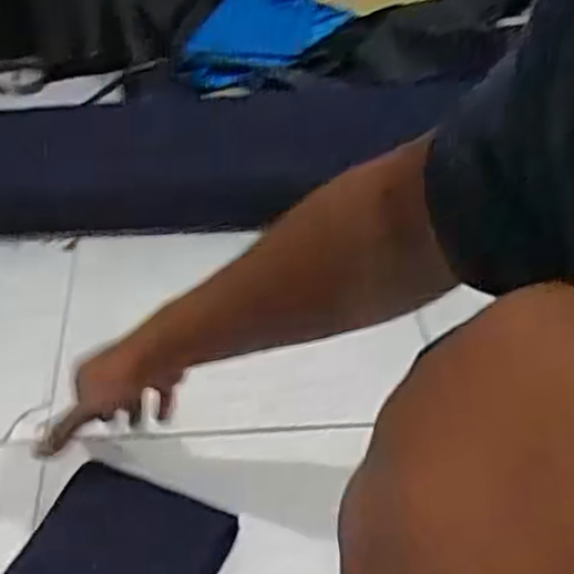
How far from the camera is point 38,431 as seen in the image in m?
0.730

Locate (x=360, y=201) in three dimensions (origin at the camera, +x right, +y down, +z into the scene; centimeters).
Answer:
(4.0, -4.8, 48.8)

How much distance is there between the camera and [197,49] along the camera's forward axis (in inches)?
59.72

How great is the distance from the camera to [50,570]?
56.0cm

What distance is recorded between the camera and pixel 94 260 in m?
1.059

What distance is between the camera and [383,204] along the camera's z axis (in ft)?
1.613

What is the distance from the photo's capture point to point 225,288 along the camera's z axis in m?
0.534

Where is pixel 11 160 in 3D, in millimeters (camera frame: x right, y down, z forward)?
(-465, -212, 1314)

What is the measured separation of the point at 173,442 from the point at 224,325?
0.766 feet

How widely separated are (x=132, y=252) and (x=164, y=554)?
55.9 centimetres

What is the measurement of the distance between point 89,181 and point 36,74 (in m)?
0.309

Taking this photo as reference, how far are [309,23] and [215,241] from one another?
734 millimetres

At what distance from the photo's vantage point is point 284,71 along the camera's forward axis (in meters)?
1.454

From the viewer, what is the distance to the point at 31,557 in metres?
0.566

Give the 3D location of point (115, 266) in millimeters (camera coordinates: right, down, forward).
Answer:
(-236, -28, 1070)

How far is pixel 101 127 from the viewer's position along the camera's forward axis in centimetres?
131.9
